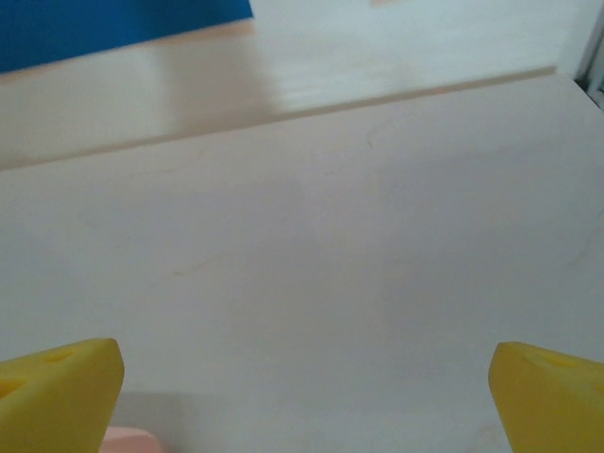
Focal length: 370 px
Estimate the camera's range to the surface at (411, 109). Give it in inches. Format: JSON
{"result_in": 17.8}
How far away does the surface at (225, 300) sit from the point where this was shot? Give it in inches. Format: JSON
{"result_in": 13.1}
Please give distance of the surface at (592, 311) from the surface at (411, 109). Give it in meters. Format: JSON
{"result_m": 0.288}
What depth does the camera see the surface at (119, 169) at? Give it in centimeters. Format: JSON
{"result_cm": 50.2}
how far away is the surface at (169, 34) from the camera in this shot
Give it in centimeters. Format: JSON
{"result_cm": 43.1}
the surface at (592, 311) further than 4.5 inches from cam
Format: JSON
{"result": true}
